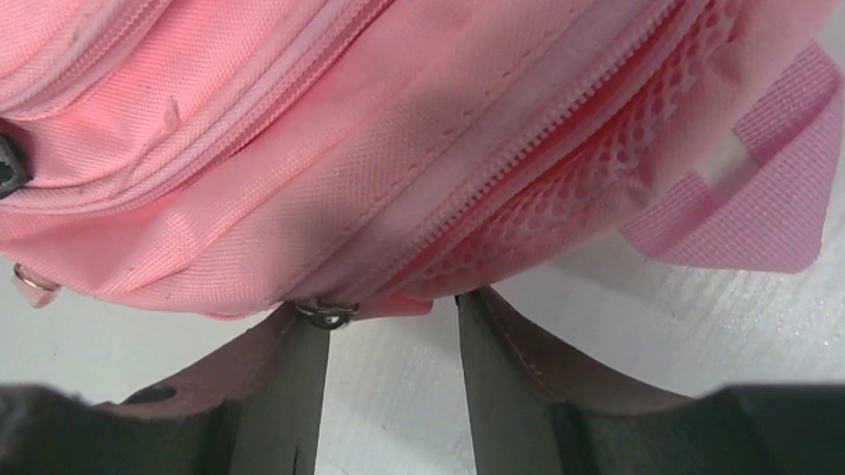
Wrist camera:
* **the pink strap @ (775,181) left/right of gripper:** right
